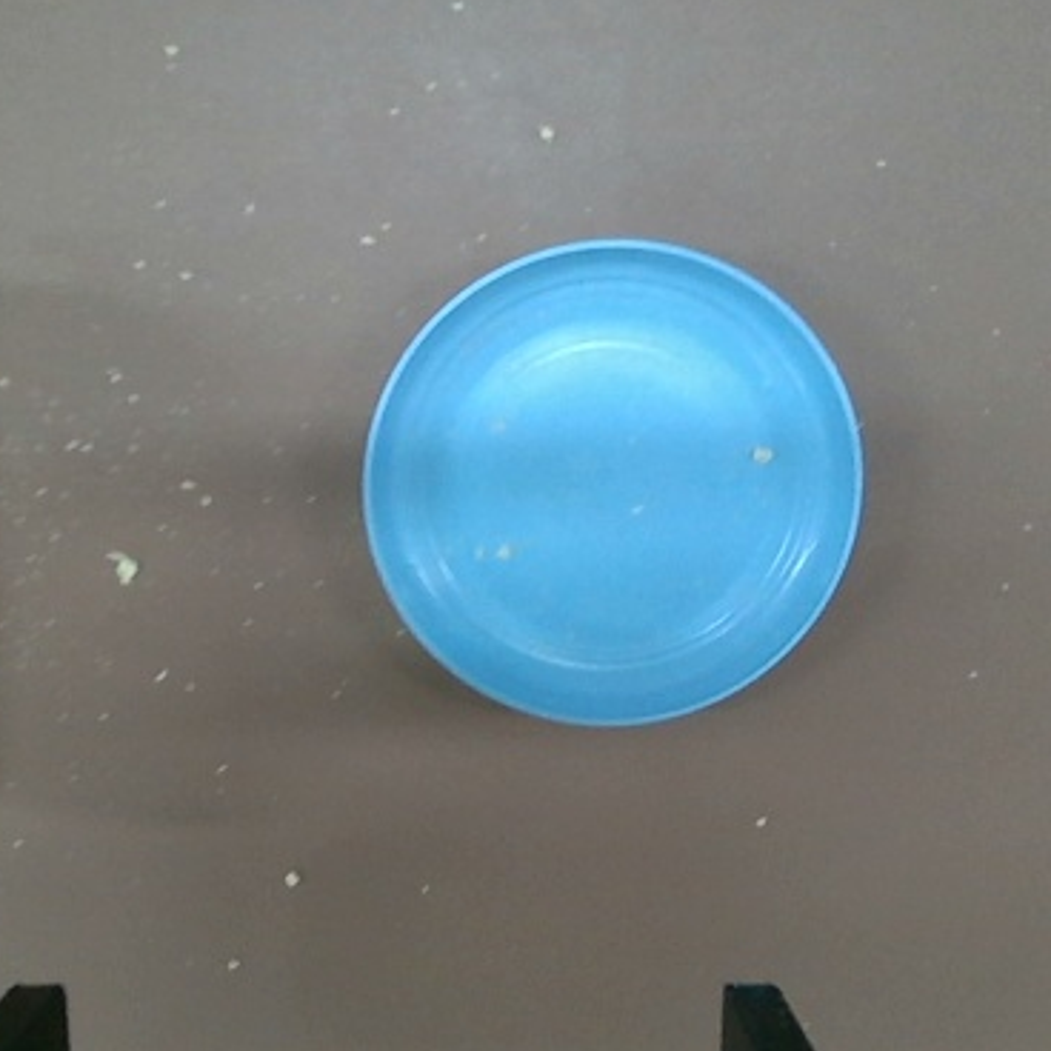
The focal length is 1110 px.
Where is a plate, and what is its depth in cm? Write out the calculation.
Location: (615, 475)
Opposite edges: (364, 482), (861, 482)
Apparent size = 861 - 364 = 497 px
Actual size ≈ 19.9 cm
Distance from the camera = focal length × actual size / apparent size = 1110 × 19.9 / 497 = 44.4 cm
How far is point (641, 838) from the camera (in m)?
0.516
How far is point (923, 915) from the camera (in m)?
0.521
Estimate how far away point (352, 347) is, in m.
0.456
